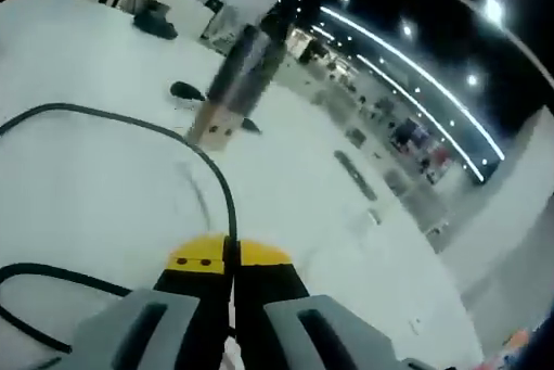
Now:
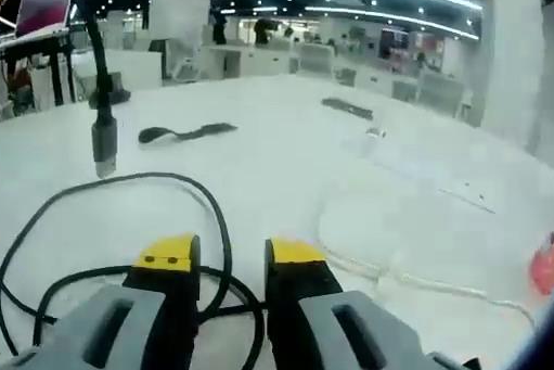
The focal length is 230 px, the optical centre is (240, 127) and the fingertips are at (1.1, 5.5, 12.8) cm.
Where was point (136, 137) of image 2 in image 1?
[167, 84]
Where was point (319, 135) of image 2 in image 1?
[326, 185]
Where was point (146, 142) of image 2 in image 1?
[179, 98]
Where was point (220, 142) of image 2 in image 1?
[245, 140]
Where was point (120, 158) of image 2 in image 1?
[146, 99]
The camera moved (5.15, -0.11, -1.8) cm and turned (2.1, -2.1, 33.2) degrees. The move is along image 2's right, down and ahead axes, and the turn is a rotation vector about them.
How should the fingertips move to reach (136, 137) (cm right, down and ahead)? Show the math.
Match in image 1: (167, 84)
Lens distortion: too large to triangulate
Estimated depth ≈ 29.1 cm
Right of the camera ≈ -14.3 cm
Down from the camera ≈ 1.3 cm
From the fingertips = (right, down, depth) - fingertips = (-14.3, 1.3, 29.1) - (1.1, 5.5, 12.8) = (-15.4, -4.2, 16.3) cm
Between the fingers? no
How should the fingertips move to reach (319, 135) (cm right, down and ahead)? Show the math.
Match in image 1: (326, 185)
Lens distortion: too large to triangulate
Estimated depth ≈ 33.3 cm
Right of the camera ≈ 11.9 cm
Down from the camera ≈ 1.1 cm
From the fingertips = (right, down, depth) - fingertips = (11.9, 1.1, 33.3) - (1.1, 5.5, 12.8) = (10.8, -4.4, 20.5) cm
Between the fingers? no
